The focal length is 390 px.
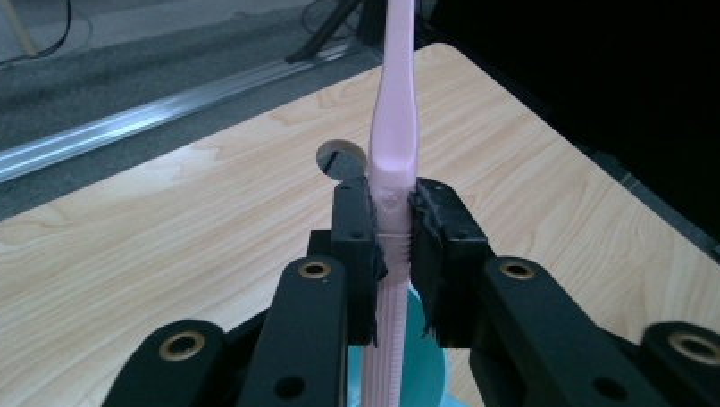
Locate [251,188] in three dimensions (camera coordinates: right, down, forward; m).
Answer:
(-0.092, -0.013, 0.324)

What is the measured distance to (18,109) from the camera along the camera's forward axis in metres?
1.024

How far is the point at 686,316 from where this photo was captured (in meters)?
0.360

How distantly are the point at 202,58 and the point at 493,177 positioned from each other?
121.3cm

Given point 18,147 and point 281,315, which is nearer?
point 281,315

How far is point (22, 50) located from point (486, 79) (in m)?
1.354

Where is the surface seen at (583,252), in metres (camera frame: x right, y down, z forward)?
(0.214, 0.047, 0.373)

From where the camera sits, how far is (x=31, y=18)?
1.124 meters

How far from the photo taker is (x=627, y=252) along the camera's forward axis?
38.8 cm

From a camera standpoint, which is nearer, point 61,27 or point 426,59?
point 426,59

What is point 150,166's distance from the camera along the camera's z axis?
1.026ft

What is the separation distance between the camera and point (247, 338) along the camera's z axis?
68 mm

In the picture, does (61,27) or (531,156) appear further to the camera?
(61,27)

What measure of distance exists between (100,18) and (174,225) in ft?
4.538

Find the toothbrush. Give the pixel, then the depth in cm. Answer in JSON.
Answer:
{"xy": [393, 170], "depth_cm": 9.9}

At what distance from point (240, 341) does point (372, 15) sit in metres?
1.608

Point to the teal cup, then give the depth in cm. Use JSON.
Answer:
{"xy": [420, 373], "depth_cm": 19.2}

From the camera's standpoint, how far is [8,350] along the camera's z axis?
0.733 ft

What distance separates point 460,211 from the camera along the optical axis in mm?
89
